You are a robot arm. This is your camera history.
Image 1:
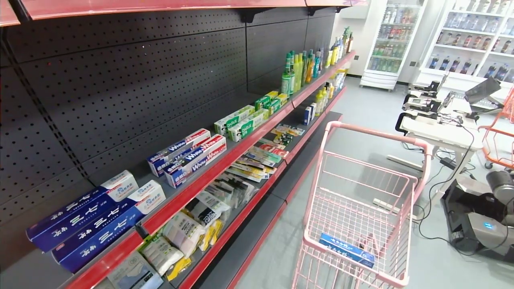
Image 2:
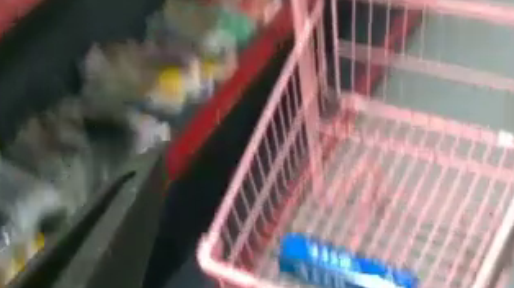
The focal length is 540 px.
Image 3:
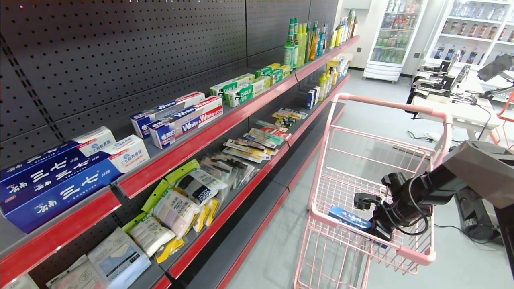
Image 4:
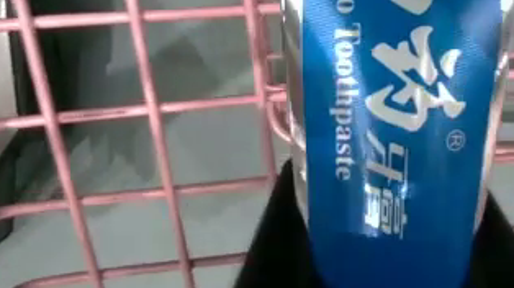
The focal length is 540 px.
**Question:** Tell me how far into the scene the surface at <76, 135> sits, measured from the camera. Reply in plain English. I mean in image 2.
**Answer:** Measured from the camera, the surface at <76, 135> is 1.107 m away.

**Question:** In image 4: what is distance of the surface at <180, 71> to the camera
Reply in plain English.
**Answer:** In camera coordinates, the surface at <180, 71> has a depth of 0.790 m.

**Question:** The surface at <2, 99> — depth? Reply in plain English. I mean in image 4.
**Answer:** Along the camera's viewing axis, the surface at <2, 99> is 0.586 m out.

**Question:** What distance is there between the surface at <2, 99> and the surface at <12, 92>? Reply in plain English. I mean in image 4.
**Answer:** A string stretched from the surface at <2, 99> to the surface at <12, 92> would measure 0.012 m.

